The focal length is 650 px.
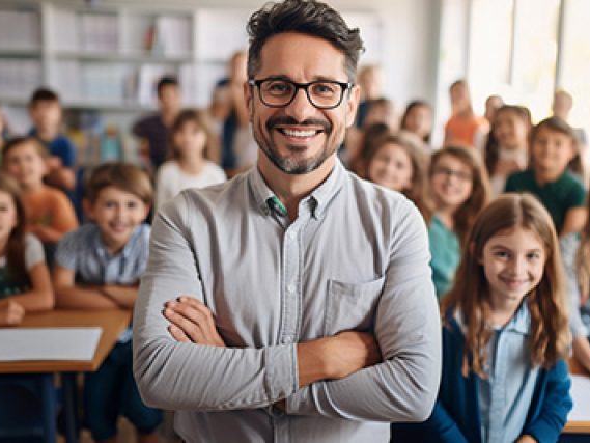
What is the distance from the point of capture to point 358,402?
1314mm

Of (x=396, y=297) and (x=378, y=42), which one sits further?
(x=378, y=42)

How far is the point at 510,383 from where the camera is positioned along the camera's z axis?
180 centimetres

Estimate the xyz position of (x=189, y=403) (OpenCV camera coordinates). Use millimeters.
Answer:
(-211, 361, 1291)

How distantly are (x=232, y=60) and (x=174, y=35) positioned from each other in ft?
6.65

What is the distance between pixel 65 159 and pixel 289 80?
12.4 ft

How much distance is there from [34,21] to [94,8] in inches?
24.8

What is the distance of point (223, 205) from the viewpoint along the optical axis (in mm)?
1470

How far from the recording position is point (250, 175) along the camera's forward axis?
4.96 ft

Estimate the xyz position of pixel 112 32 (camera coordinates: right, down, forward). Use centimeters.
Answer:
(-191, -197, 678)

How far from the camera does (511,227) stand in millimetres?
1902

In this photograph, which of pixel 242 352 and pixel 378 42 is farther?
pixel 378 42

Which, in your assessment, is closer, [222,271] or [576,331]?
[222,271]

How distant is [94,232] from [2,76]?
4.87 metres

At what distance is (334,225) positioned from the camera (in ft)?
4.79

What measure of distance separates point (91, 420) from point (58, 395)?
0.52 ft

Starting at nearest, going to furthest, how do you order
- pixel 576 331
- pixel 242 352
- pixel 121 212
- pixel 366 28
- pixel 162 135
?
pixel 242 352 < pixel 576 331 < pixel 121 212 < pixel 162 135 < pixel 366 28

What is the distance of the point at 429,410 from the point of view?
1.37 meters

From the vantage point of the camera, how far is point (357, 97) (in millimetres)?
1457

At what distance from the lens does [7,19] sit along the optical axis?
6.66 meters

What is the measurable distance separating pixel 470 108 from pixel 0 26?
15.7ft

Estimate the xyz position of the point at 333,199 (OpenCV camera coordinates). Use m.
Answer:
(0.09, -0.05, 1.49)

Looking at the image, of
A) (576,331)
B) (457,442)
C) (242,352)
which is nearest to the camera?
(242,352)
